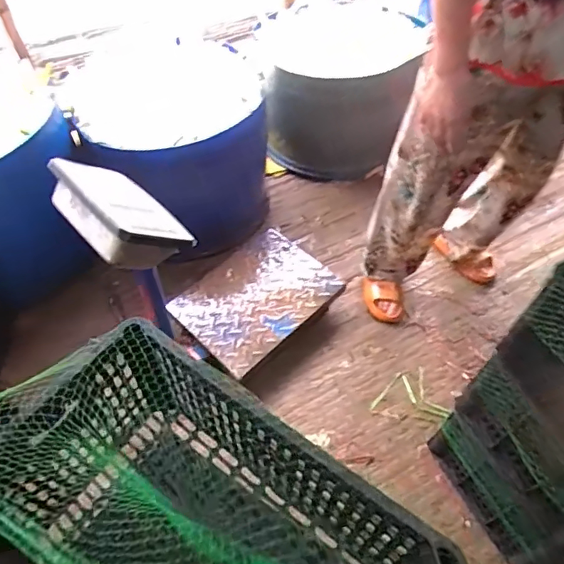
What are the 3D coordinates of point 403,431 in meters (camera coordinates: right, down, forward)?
(0.279, 0.343, 1.204)

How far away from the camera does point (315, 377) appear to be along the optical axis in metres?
1.29

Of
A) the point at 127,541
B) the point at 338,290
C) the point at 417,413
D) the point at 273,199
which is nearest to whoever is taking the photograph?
the point at 127,541

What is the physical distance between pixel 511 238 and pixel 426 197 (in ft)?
1.79

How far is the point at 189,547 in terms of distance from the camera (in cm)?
45.0

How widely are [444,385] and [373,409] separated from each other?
190 mm

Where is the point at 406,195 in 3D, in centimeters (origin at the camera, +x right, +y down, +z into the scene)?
(28.3, -19.8, 114.6)

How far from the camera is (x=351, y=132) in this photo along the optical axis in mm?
1692

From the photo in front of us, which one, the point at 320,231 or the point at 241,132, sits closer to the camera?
the point at 241,132

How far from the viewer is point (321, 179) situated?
1766 millimetres

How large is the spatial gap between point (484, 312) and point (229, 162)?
2.656ft

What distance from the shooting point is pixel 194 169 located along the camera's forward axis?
1308mm

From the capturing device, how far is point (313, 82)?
1.55 meters

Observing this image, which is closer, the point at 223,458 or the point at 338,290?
the point at 223,458

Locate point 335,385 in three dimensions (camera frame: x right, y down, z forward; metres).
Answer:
(0.131, 0.257, 1.280)

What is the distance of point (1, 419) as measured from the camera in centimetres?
52.7

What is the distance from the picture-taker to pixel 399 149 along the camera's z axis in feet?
3.57

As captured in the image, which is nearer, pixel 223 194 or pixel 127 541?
pixel 127 541

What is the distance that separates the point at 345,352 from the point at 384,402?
0.16m

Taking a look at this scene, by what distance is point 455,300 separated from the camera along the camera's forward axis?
1.44 m

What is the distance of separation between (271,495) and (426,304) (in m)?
0.88

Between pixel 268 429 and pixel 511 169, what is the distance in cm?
87.2

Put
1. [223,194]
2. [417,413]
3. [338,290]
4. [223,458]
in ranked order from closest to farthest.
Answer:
[223,458] → [417,413] → [338,290] → [223,194]
